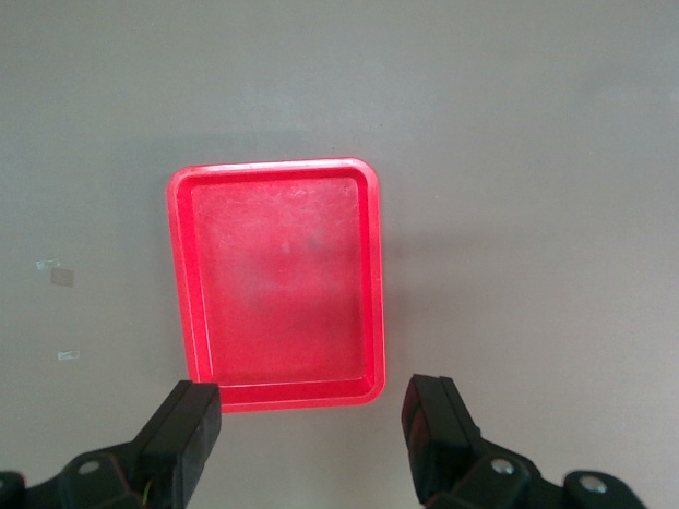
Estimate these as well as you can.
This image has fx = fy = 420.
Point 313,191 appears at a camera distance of 0.555 m.
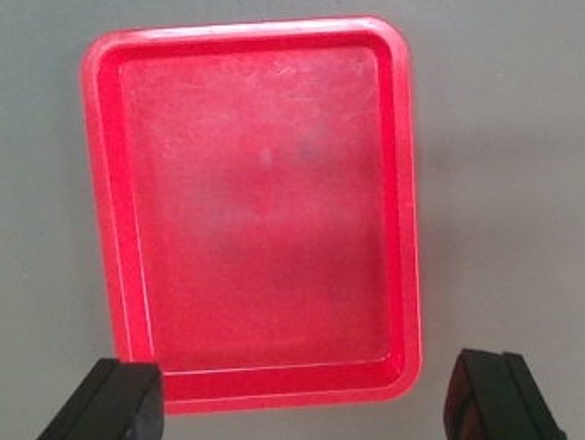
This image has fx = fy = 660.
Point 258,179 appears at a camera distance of 0.576 m.
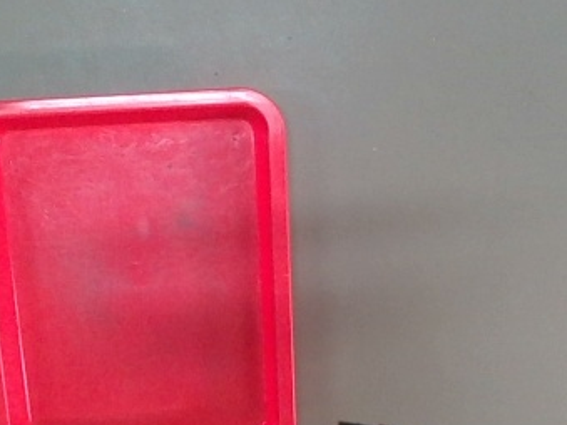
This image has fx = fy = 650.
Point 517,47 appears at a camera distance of 0.570 m.
